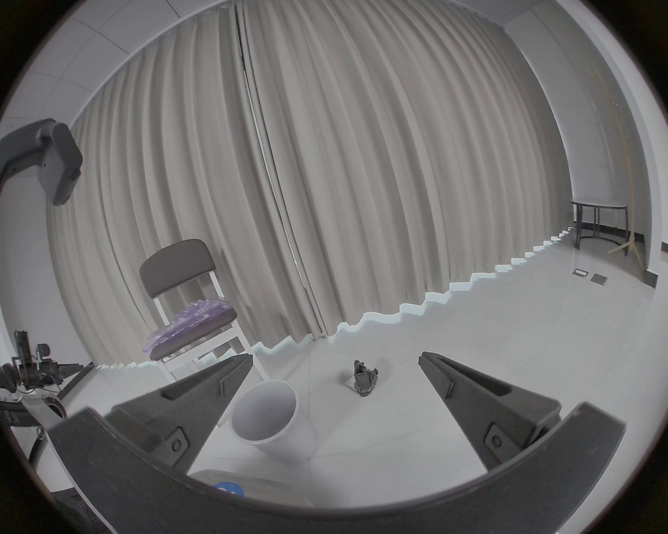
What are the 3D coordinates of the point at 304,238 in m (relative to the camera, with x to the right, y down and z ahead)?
(-0.149, -0.147, 0.904)

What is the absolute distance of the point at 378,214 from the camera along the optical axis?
0.904 m

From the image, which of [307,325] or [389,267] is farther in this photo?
[307,325]

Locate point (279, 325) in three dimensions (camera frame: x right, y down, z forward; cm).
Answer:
(-35.0, 37.4, 110.0)

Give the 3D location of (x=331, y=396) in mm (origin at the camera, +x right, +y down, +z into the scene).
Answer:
(-13, 539, 652)

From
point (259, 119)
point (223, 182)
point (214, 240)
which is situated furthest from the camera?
point (214, 240)

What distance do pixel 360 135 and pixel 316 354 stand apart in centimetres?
121.7

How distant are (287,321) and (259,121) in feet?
3.645

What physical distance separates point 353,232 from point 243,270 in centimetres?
65.8

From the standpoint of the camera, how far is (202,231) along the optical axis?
0.916 m

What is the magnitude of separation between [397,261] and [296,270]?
574 mm

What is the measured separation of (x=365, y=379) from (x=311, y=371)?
37.9 cm

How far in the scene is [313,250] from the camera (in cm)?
94.7

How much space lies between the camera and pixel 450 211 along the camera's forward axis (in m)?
0.978

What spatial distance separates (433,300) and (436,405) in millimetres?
738

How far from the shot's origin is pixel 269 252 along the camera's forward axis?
936 millimetres

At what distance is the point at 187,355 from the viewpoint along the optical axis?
50.3 centimetres

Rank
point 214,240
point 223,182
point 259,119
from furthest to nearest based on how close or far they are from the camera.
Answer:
point 214,240, point 223,182, point 259,119

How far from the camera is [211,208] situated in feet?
2.699

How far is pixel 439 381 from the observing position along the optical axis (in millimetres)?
70

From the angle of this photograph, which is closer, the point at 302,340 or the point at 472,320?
the point at 472,320

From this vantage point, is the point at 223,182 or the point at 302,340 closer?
the point at 223,182

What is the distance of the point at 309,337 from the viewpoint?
1121 millimetres
